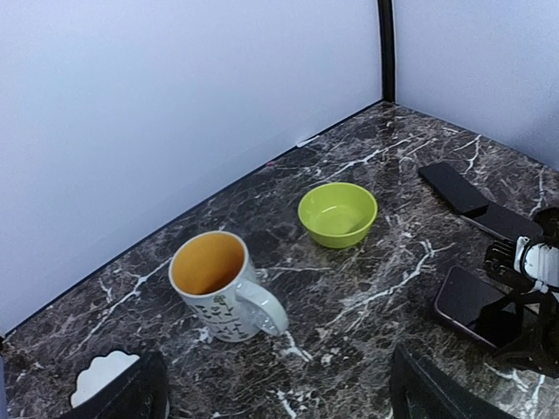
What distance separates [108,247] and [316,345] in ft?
1.375

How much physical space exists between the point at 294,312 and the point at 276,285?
0.053 m

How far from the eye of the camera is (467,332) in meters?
0.276

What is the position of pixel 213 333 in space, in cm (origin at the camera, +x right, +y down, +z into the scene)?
(-7.1, 14.7, 33.8)

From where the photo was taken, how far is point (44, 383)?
323mm

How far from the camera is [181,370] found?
1.085ft

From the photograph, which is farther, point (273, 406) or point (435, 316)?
point (435, 316)

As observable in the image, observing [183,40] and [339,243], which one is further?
[183,40]

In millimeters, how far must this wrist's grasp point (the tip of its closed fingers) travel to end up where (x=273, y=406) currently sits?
250

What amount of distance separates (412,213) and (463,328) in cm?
21.6

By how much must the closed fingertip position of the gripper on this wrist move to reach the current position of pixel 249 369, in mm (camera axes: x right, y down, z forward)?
(-30, 134, 229)

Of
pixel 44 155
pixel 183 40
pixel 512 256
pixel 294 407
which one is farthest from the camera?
pixel 183 40

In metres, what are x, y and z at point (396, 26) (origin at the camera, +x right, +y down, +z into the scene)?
(0.341, -0.505, 0.665)

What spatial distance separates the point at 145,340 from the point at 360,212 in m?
0.369

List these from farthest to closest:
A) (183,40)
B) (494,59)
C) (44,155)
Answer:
1. (494,59)
2. (183,40)
3. (44,155)

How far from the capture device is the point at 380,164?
559 millimetres

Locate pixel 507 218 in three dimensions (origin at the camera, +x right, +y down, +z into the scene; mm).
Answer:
(385, 12, 386)

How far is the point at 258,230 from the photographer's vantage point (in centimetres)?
49.2

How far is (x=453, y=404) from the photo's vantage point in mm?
54

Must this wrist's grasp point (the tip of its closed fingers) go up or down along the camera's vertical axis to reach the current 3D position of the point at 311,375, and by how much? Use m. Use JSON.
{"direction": "down", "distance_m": 0.132}

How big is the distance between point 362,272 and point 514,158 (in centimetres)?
45.7

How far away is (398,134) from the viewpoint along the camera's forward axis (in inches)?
24.78

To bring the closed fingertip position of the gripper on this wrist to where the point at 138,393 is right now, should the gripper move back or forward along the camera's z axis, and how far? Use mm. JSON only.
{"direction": "back", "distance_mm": 20}

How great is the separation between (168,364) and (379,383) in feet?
0.857

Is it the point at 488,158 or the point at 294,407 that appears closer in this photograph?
the point at 294,407

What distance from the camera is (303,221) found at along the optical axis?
423mm

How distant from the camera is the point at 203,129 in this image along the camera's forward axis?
21.13 inches
